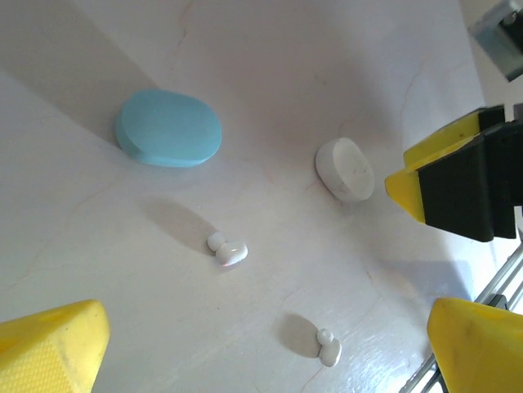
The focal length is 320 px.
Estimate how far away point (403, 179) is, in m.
0.204
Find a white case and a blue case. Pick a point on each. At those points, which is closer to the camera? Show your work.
White case: at (345, 169), depth ~ 26.4 cm
Blue case: at (169, 128), depth ~ 17.7 cm
Compare the depths: 17.7 < 26.4
Closer to the camera: blue case
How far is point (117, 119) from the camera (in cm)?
17.5
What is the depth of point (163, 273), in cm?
19.0
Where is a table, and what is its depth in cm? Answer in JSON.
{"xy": [270, 74], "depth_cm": 26.3}
